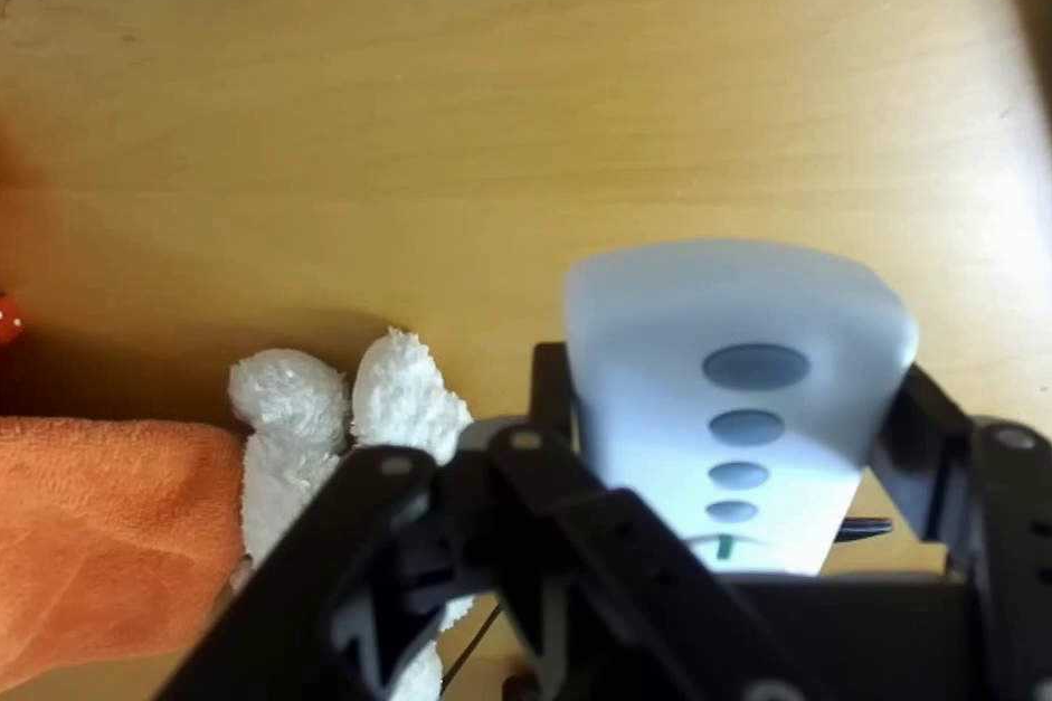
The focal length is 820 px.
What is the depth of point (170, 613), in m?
0.329
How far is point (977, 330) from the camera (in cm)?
31.3
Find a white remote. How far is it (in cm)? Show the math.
Position in the image: (738, 394)
Endpoints: (579, 400), (886, 412)
Apparent span = sqrt((886 - 579)^2 + (412 - 400)^2) = 307 px
Physical span: about 5.5 cm
Depth = focal length * physical span / apparent span = 820 * 5.5 / 307 = 14.7 cm
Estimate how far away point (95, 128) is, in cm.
28.2
